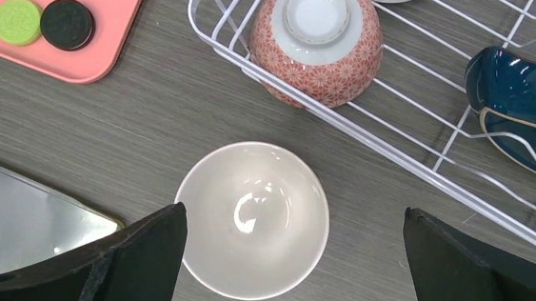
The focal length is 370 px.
Direction check: does moving the black cookie to the white bowl near <253, 199> mean going left or right in the image?
right

Can you tell me which way the gripper should slide sideways to line up with the patterned bowl near <316, 37>?
right

Which way in the image, up or down, should the robot move the white bowl near <253, 199> to put it at the black cookie?
up

